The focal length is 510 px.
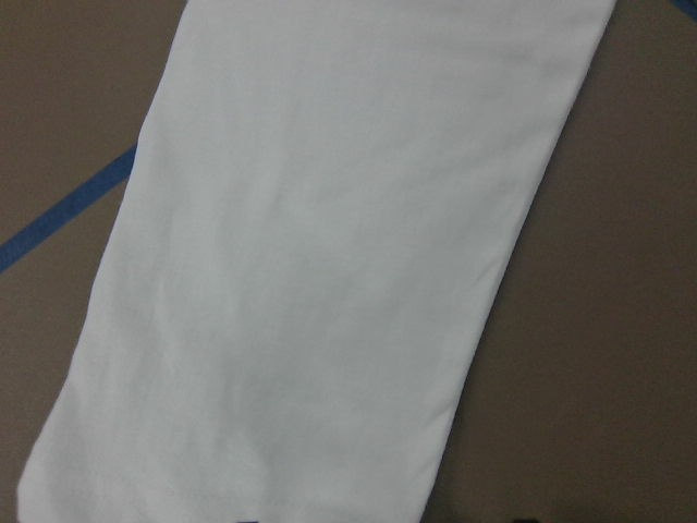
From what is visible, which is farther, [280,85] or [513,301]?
[280,85]

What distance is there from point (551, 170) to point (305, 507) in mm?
143

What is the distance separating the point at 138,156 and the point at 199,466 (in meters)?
0.118

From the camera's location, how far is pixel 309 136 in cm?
19.4

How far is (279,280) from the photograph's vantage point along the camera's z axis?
18.1 cm

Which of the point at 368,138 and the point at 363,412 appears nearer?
the point at 363,412

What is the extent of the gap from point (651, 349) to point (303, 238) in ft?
0.402

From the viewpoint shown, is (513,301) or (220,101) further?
(220,101)

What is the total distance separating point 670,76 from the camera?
0.189m

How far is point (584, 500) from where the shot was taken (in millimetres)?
155

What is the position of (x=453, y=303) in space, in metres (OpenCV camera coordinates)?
(0.036, 0.013, 0.173)

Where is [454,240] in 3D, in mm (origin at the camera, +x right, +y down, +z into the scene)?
(37, -9, 179)

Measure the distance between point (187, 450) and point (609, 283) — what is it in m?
0.152

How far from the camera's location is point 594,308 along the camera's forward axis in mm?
169

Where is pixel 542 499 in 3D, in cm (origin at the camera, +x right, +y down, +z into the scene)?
(6.0, 7.3, 15.6)

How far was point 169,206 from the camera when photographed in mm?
192

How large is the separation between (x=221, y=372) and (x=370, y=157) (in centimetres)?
9.4

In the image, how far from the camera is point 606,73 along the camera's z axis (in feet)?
0.627

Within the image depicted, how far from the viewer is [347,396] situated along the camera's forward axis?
16.8 cm

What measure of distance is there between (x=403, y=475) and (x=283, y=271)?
0.259 feet

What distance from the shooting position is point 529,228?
178mm
